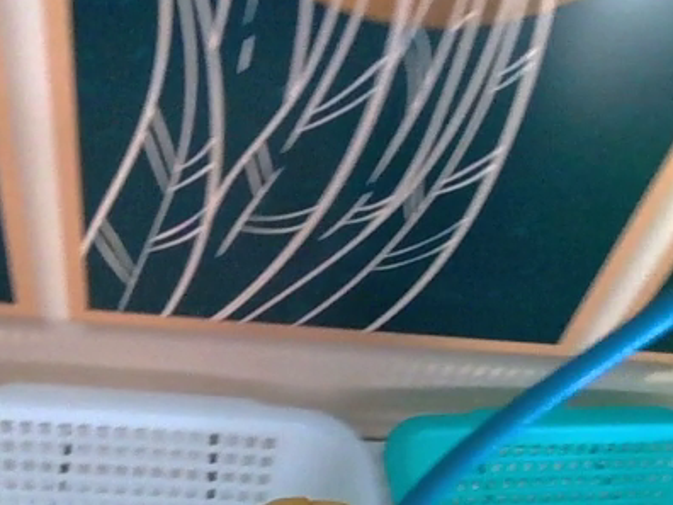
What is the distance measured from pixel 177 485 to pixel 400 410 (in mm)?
173

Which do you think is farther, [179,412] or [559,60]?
[179,412]

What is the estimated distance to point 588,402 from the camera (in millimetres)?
497

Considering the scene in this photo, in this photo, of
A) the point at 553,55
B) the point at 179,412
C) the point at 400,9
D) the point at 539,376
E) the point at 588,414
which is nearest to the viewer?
the point at 400,9

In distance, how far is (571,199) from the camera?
0.38m

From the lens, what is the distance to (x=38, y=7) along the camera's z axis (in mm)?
289

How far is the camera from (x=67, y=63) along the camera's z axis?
0.31 meters

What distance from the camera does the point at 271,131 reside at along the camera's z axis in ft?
1.11

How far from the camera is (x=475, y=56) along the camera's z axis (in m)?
0.33

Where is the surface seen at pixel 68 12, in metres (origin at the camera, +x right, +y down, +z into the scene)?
(-0.117, -0.105, 0.291)

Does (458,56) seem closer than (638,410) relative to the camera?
Yes

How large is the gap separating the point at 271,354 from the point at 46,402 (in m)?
0.14

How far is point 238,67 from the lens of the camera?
31.6cm

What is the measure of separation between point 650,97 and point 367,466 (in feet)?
0.78

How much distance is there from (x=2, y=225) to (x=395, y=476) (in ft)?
0.83

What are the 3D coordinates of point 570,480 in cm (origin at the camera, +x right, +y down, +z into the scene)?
(15.1, 14.8, 43.6)

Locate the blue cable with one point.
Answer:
(568,373)

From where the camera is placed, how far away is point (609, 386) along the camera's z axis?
0.49 meters
